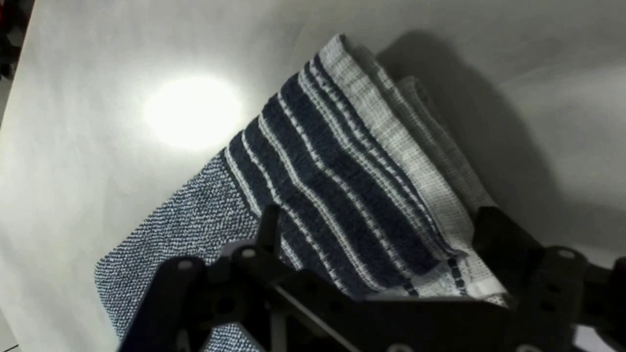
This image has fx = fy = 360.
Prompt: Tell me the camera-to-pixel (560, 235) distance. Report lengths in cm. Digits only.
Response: 17.4

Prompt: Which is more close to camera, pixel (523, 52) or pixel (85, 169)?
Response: pixel (523, 52)

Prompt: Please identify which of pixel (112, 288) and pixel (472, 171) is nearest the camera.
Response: pixel (472, 171)

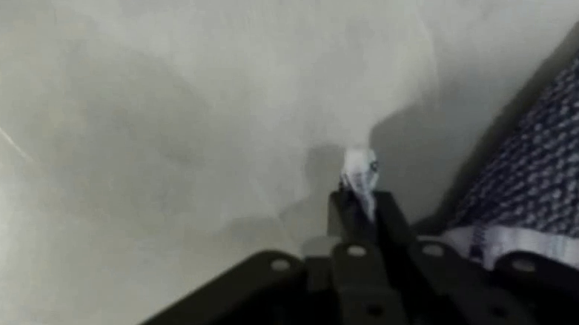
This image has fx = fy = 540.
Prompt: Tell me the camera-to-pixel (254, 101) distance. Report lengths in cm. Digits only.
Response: 17.3

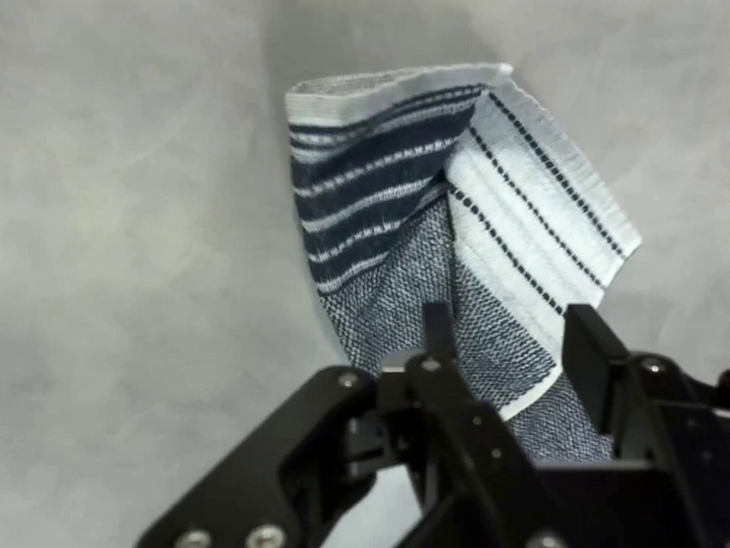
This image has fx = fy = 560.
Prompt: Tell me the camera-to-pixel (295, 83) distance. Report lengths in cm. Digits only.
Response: 33.0

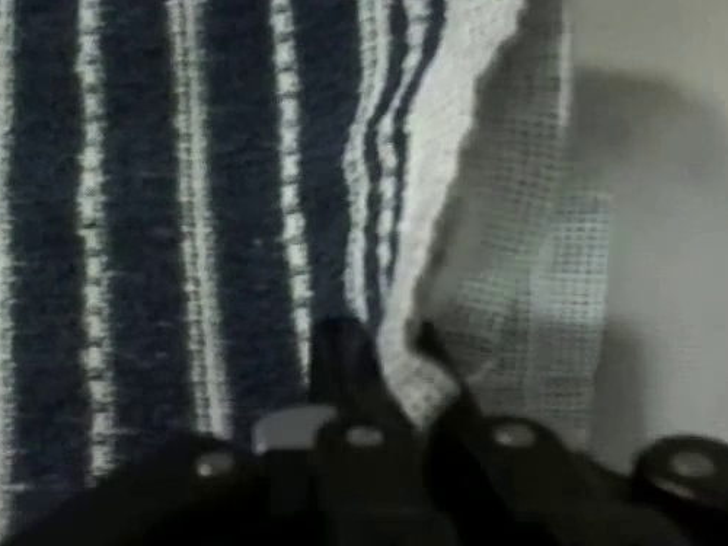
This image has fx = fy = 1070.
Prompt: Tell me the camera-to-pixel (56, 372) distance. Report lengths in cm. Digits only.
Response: 18.0

